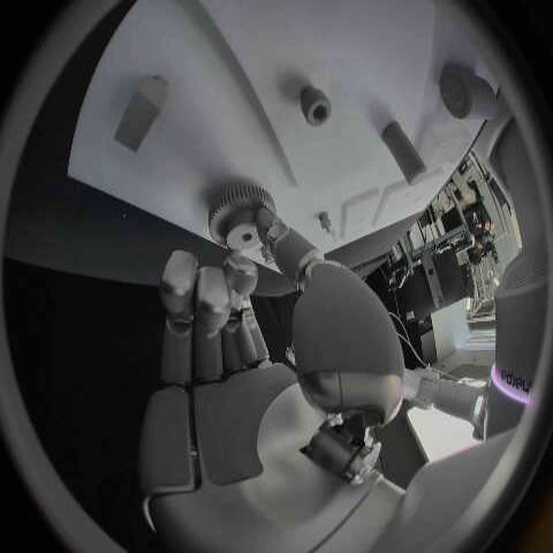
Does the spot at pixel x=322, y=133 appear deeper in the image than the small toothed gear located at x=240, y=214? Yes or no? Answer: no
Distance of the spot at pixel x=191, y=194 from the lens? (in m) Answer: 0.109 m
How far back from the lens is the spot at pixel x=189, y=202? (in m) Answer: 0.116 m
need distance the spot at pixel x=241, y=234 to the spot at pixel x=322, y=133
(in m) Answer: 0.087 m
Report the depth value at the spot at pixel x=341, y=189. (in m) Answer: 0.151 m
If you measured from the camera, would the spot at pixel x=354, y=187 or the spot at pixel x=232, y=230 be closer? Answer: the spot at pixel x=232, y=230
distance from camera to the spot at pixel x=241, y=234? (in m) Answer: 0.128 m
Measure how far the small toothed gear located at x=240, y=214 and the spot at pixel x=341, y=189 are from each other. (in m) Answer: 0.112 m
